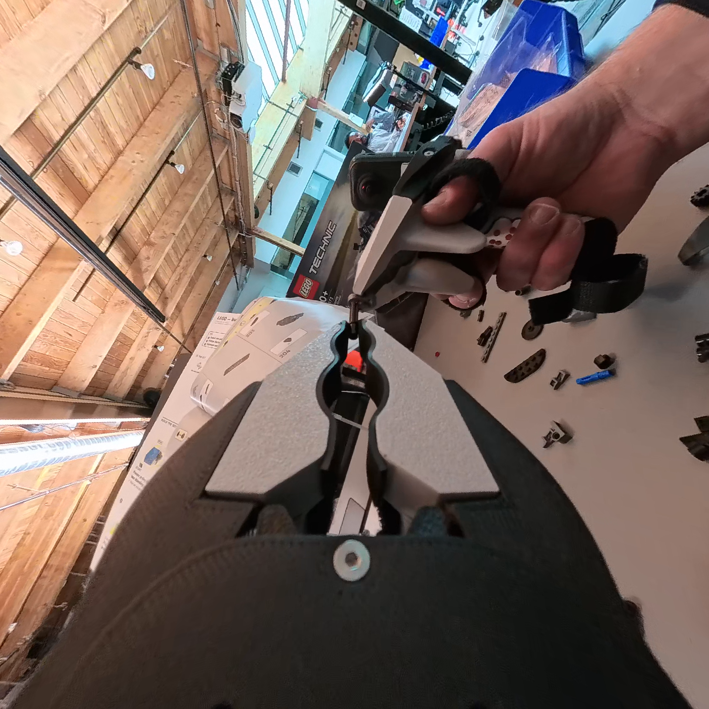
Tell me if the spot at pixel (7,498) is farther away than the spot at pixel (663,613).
yep

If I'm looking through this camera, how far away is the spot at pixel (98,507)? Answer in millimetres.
4952 millimeters

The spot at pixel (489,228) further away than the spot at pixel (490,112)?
nope

